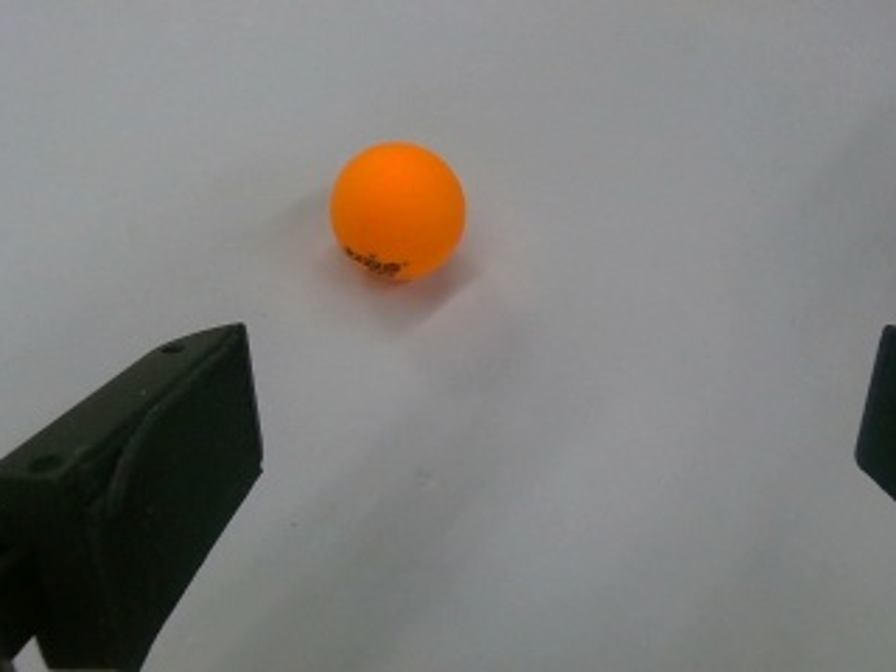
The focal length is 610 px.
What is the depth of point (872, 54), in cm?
30.5
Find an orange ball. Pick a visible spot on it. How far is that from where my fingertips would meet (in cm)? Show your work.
Where the fingertips would meet: pixel (547, 347), depth ≈ 11.2 cm
Orange ball: pixel (396, 191), depth ≈ 16.7 cm
Ahead = object depth − fingertip depth = 16.7 − 11.2 = 5.5 cm
Right of the fingertips ≈ -3.6 cm
Down from the fingertips ≈ -4.2 cm
Straight-line distance = √(ahead² + right² + down²) = √(5.5² + (-3.6)² + (-4.2)²) = 7.8 cm
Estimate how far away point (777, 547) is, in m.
0.170
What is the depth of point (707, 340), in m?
0.203
